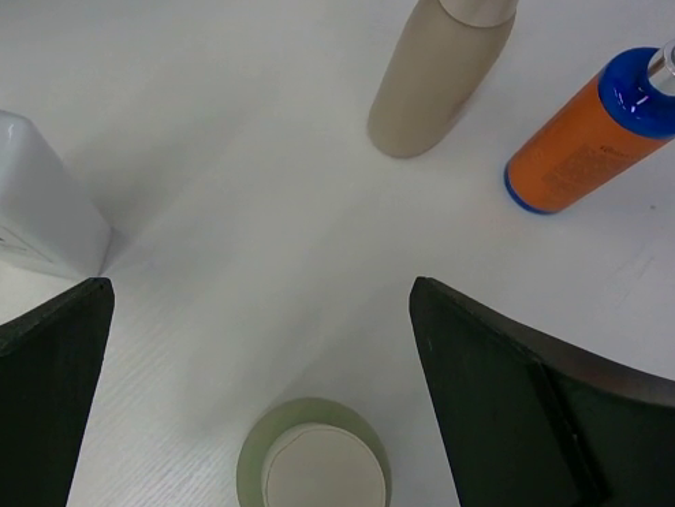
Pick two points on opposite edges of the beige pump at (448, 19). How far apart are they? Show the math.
True size ~ 5.7 cm
Opposite edges: (418, 3), (502, 49)
Size in pixels = sqrt((502 - 418)**2 + (49 - 3)**2) = 96 px
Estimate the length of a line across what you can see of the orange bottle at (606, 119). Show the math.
True size ~ 5.7 cm
Opposite edges: (585, 86), (635, 165)
Size in pixels = sqrt((635 - 585)**2 + (165 - 86)**2) = 93 px
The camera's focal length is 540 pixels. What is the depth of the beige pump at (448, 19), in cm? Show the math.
Depth = focal length * true size / size in pixels = 540 * 5.7 / 96 = 32.1 cm
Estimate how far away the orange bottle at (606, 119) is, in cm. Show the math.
Depth = focal length * true size / size in pixels = 540 * 5.7 / 93 = 33.1 cm
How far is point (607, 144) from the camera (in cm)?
31.2
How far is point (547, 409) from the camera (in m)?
0.078
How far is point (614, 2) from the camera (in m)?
0.485
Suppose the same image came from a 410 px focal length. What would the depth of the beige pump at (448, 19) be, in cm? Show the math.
Depth = focal length * true size / size in pixels = 410 * 5.7 / 96 = 24.3 cm
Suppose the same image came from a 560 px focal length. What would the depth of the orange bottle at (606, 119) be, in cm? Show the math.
Depth = focal length * true size / size in pixels = 560 * 5.7 / 93 = 34.3 cm
